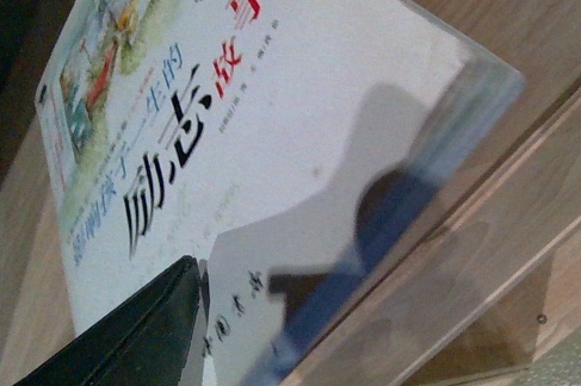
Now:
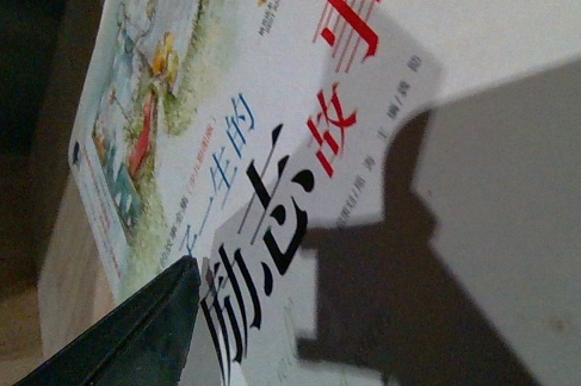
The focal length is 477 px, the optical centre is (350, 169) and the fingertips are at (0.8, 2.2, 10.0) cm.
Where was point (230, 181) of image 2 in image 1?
[159, 106]
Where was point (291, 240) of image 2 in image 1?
[191, 143]
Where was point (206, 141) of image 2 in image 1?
[148, 78]
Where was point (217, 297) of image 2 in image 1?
[136, 191]
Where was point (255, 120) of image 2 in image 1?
[183, 62]
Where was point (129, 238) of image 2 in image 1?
[77, 157]
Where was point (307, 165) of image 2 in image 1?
[209, 91]
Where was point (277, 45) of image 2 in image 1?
[204, 10]
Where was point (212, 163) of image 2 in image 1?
[149, 94]
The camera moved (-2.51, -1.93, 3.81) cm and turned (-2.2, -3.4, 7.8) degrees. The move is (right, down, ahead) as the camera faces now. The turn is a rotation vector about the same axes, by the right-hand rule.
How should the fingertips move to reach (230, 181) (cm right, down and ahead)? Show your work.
Same point in image 1: (159, 106)
Lens distortion: small
Without the rotation = (159, 106) rotated by (2.2, 3.4, -7.8) degrees = (182, 113)
Parallax in y = 113 − 181 = -68 px
Pixels from centre = 113 − 169 = -56 px
Depth = (focal length × move down − pixels from centre × move ahead) / parallax = (477 × (-1.93) − (-56) × 3.81) / (-68) = (-920.61 − (-213.36)) / (-68) = -707.25 / (-68) = 10.4 cm
Right of the camera = (x − centre x) × depth / focal length = (230 − 350) × 10.4 / 477 = -2.6 cm
Down from the camera = (y − centre y) × depth / focal length = (181 − 169) × 10.4 / 477 = 0.3 cm
From the fingertips = (right, down, depth) − fingertips = (-2.6, 0.3, 10.4) − (0.8, 2.2, 10.0) = (-3.4, -1.9, 0.4) cm
Between the fingers? maybe
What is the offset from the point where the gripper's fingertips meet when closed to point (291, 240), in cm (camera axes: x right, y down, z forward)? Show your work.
Same point in image 1: (191, 143)
Lens distortion: small
Without the rotation = (191, 143) rotated by (2.2, 3.4, -7.8) degrees = (218, 145)
Parallax in y = 145 − 240 = -95 px
Pixels from centre = 145 − 169 = -24 px
Depth = (focal length × move down − pixels from centre × move ahead) / parallax = (477 × (-1.93) − (-24) × 3.81) / (-95) = (-920.61 − (-91.44)) / (-95) = -829.17 / (-95) = 8.7 cm
Right of the camera = (x − centre x) × depth / focal length = (291 − 350) × 8.7 / 477 = -1.1 cm
Down from the camera = (y − centre y) × depth / focal length = (240 − 169) × 8.7 / 477 = 1.3 cm
From the fingertips = (right, down, depth) − fingertips = (-1.1, 1.3, 8.7) − (0.8, 2.2, 10.0) = (-1.9, -0.9, -1.3) cm
Between the fingers? maybe
